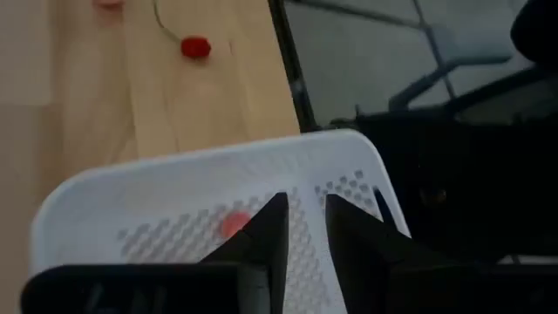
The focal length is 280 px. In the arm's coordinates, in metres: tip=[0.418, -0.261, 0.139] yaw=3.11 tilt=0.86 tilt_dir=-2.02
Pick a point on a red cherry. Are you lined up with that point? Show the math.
Red cherry: pixel (194, 44)
Spot straight below the gripper: (221, 247)
Error right in the image: about -0.045 m
Error up in the image: about 0.174 m
Image right, in the arm's axes = (cos(yaw), sin(yaw)) = (cos(3.11), sin(3.11)) = (-1.000, 0.032)
Image up, in the arm's axes = (-sin(yaw), cos(yaw)) = (-0.032, -1.000)
Move = error right * image right + error up * image up = -0.045 * (-1.000, 0.032) + 0.174 * (-0.032, -1.000) = (0.039, -0.175) m
Goal = tip + move = (0.418, -0.261) + (0.039, -0.175) = (0.457, -0.436) m
Distance to move = sqrt(0.039^2 + (-0.175)^2) = 0.179 m
Lined up (within 0.02 m)? 0.179 >= 0.02, so no
